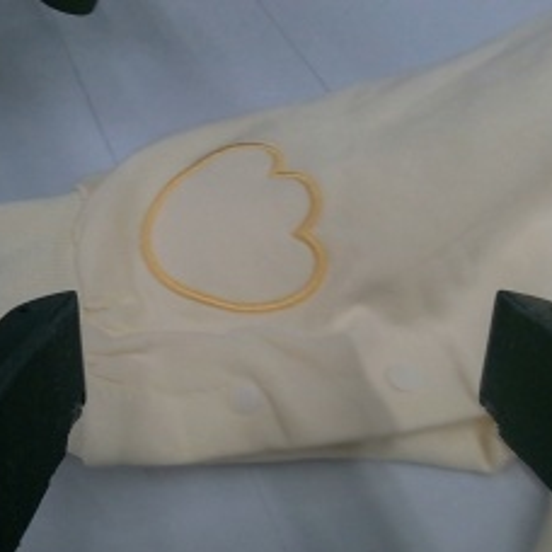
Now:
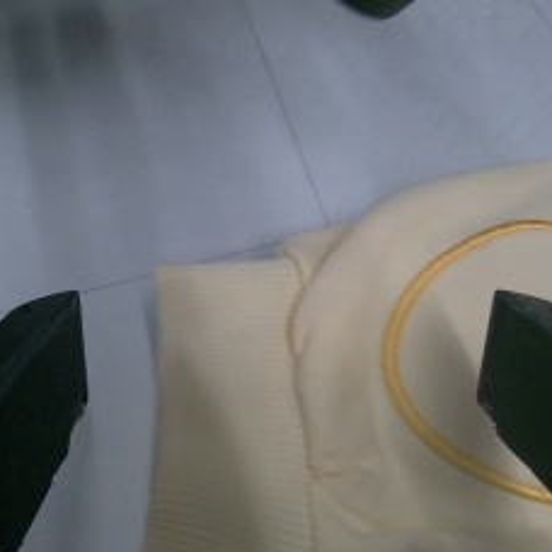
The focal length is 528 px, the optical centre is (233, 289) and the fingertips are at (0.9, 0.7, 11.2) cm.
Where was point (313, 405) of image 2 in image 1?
[84, 269]
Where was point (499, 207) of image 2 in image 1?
[222, 139]
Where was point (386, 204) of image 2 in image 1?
[144, 148]
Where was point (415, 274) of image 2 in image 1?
[162, 187]
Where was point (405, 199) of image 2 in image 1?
[156, 141]
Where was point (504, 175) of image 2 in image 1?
[227, 120]
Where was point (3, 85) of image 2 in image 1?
out of view
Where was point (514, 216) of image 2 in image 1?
[228, 143]
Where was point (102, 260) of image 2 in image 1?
out of view
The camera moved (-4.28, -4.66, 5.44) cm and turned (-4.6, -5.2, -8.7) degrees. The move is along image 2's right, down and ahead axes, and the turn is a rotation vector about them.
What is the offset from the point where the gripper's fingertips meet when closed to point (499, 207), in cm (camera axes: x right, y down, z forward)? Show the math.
Match in image 1: (222, 139)
Lens distortion: small
Corrected for the turn = (222, 139) rotated by (4.6, 5.2, 8.7) degrees = (297, 95)
Disparity in x = 297 - 499 = -202 px
Pixels from centre = 297 - 233 = 64 px
Depth = (focal length × move right - pixels from centre × move ahead) / disparity = (528 × (-4.28) - 64 × 5.44) / (-202) = (-2259.84 - 348.16) / (-202) = -2608 / (-202) = 12.9 cm
Right of the camera = (x - centre x) × depth / focal length = (499 - 233) × 12.9 / 528 = 6.5 cm
Down from the camera = (y - centre y) × depth / focal length = (207 - 289) × 12.9 / 528 = -2.0 cm
From the fingertips = (right, down, depth) - fingertips = (6.5, -2.0, 12.9) - (0.9, 0.7, 11.2) = (5.6, -2.7, 1.7) cm
Is that point where the fingertips would close? no
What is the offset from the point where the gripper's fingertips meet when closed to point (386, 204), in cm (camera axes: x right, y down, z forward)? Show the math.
Match in image 1: (144, 148)
Lens distortion: small
Corrected for the turn = (144, 148) rotated by (4.6, 5.2, 8.7) degrees = (217, 95)
Disparity in x = 217 - 386 = -169 px
Pixels from centre = 217 - 233 = -16 px
Depth = (focal length × move right - pixels from centre × move ahead) / disparity = (528 × (-4.28) - (-16) × 5.44) / (-169) = (-2259.84 - (-87.04)) / (-169) = -2172.8 / (-169) = 12.9 cm
Right of the camera = (x - centre x) × depth / focal length = (386 - 233) × 12.9 / 528 = 3.7 cm
Down from the camera = (y - centre y) × depth / focal length = (204 - 289) × 12.9 / 528 = -2.1 cm
From the fingertips = (right, down, depth) - fingertips = (3.7, -2.1, 12.9) - (0.9, 0.7, 11.2) = (2.8, -2.8, 1.7) cm
Is that point where the fingertips would close? no
